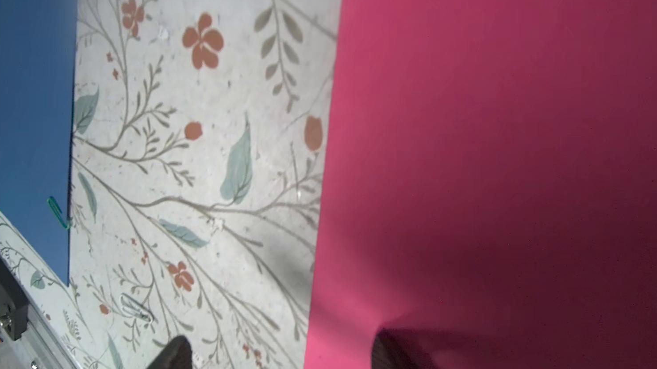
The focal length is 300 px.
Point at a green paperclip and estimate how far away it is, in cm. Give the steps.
Location: (51, 201)
Edges: (49, 197), (67, 229)
Size in the image = sqrt((67 - 49)**2 + (229 - 197)**2) = 37 px
Actual size ~ 2.1 cm
Depth = focal length * actual size / size in the image = 300 * 2.1 / 37 = 17.0 cm
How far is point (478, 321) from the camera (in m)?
0.08
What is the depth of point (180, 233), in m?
0.13
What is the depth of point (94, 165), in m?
0.15
